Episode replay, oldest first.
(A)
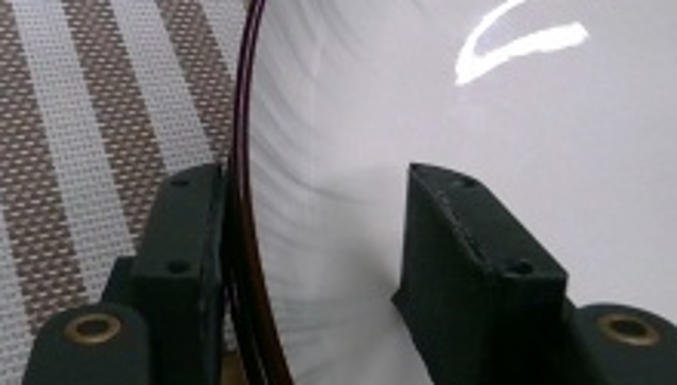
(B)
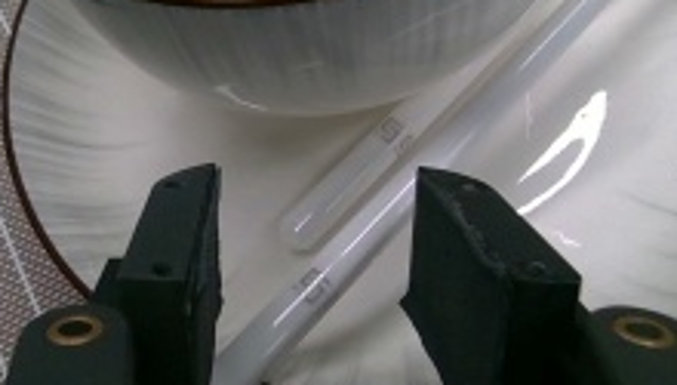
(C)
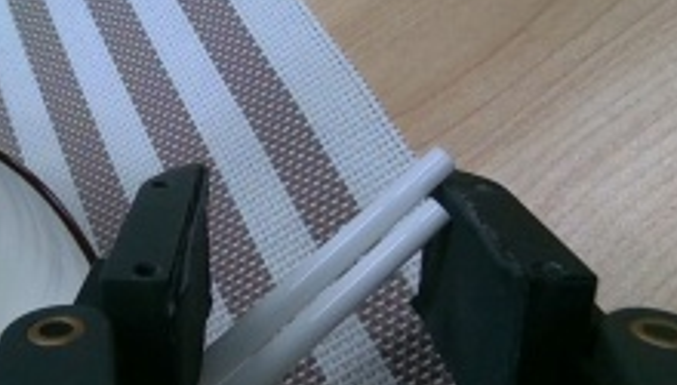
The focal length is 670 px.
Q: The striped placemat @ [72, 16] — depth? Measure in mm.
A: 180 mm
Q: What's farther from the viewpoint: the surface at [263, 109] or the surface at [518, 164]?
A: The surface at [263, 109]
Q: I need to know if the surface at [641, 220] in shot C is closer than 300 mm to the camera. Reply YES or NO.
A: YES
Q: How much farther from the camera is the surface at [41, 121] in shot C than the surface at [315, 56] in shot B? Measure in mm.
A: 64 mm
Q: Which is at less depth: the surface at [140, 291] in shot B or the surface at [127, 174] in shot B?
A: The surface at [140, 291] in shot B
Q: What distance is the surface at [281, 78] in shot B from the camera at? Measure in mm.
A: 111 mm
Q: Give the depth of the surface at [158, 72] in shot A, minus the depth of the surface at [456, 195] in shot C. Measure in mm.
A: 61 mm
